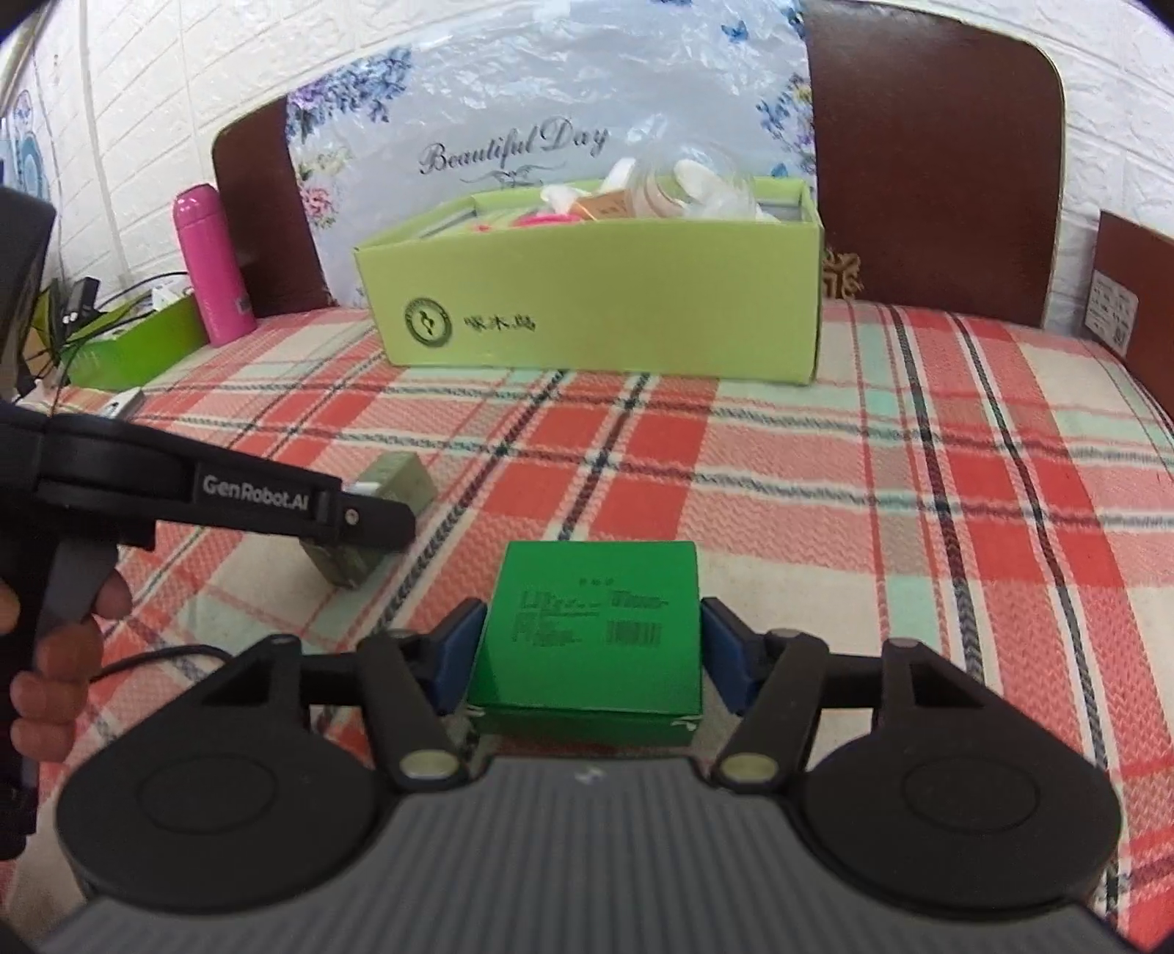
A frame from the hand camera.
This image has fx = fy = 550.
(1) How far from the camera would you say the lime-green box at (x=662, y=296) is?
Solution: about 264 mm
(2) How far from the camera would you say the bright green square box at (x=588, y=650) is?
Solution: about 120 mm
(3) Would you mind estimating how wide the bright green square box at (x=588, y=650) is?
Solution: about 51 mm
